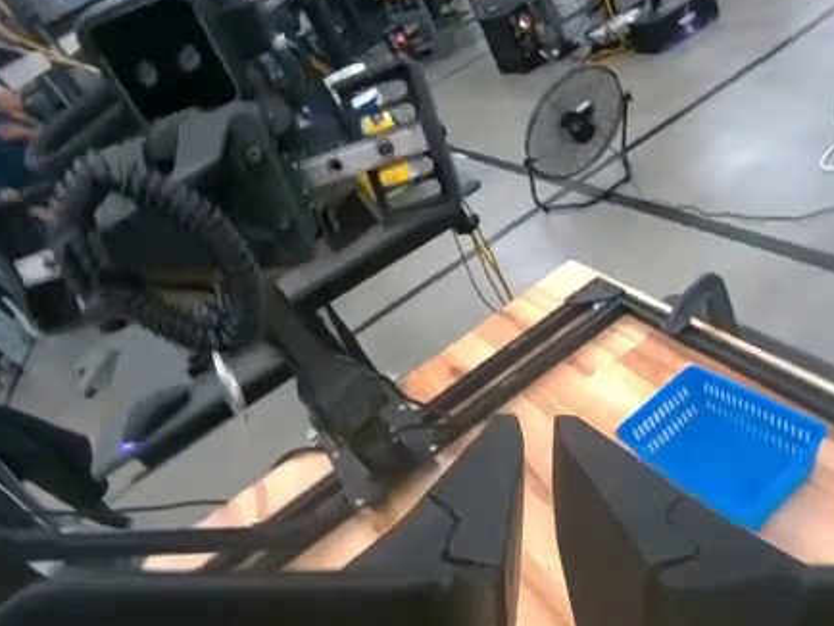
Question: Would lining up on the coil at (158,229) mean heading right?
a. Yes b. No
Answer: b.

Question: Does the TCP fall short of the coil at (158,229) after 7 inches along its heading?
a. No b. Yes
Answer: a.

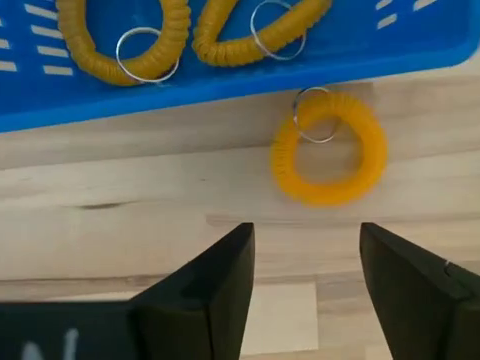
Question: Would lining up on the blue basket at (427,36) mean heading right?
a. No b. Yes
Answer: b.

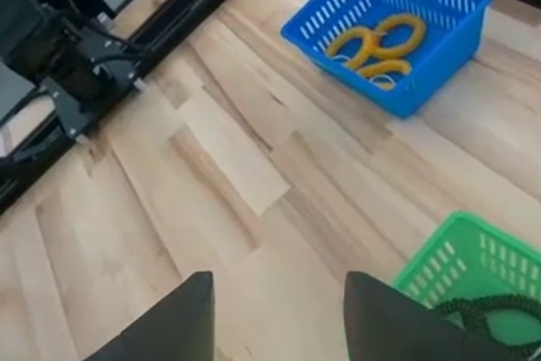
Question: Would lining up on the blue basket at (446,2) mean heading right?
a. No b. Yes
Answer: b.

